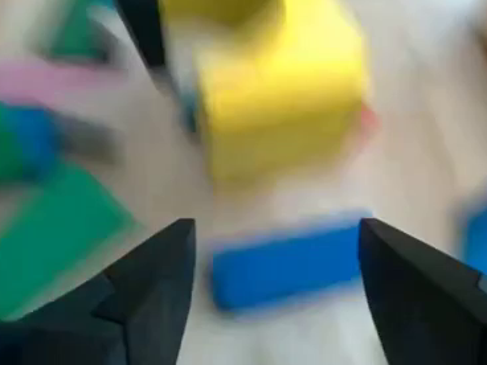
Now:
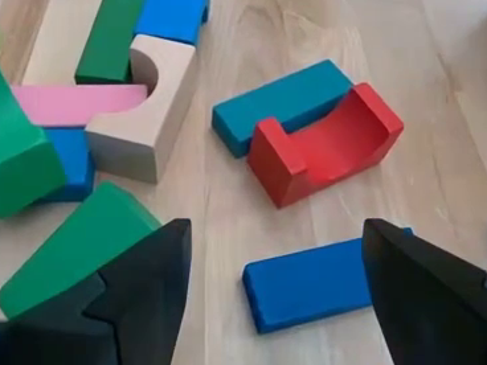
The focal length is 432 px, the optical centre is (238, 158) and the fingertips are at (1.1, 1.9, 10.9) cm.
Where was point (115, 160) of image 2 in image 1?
[76, 142]
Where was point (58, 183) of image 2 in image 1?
[16, 164]
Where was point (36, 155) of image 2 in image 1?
out of view
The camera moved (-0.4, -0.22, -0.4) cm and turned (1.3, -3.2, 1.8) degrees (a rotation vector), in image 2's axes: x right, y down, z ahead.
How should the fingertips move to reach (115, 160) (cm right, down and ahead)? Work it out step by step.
Same point in image 1: (76, 142)
Lens distortion: small
With the camera's turn undone = (76, 142) rotated by (-1.3, 3.2, -1.8) degrees = (103, 157)
Parallax in x = 103 - 115 = -12 px
Pixels from centre = 103 - 238 = -135 px
Depth = (focal length · move right - pixels from centre · move ahead) / parallax = (432 · (-0.4) - (-135) · (-0.4)) / (-12) = (-172.8 - 54) / (-12) = -226.8 / (-12) = 18.9 cm
Right of the camera = (x - centre x) · depth / focal length = (115 - 238) · 18.9 / 432 = -5.4 cm
Down from the camera = (y - centre y) · depth / focal length = (160 - 158) · 18.9 / 432 = 0.1 cm
From the fingertips = (right, down, depth) - fingertips = (-5.4, 0.1, 18.9) - (1.1, 1.9, 10.9) = (-6.5, -1.8, 8.0) cm
Would closing now pinch that exact spot? no
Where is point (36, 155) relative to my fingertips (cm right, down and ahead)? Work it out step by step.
Same point in image 1: out of view, so can't triangulate
Depth by eye ≈ 15.0 cm
Right of the camera = (x - centre x) · depth / focal length = (36 - 238) · 15.0 / 432 = -7.0 cm
Down from the camera = (y - centre y) · depth / focal length = (155 - 158) · 15.0 / 432 = -0.1 cm
From the fingertips = (right, down, depth) - fingertips = (-7.0, -0.1, 15.0) - (1.1, 1.9, 10.9) = (-8.1, -2.0, 4.1) cm
Would closing now pinch that exact spot? no
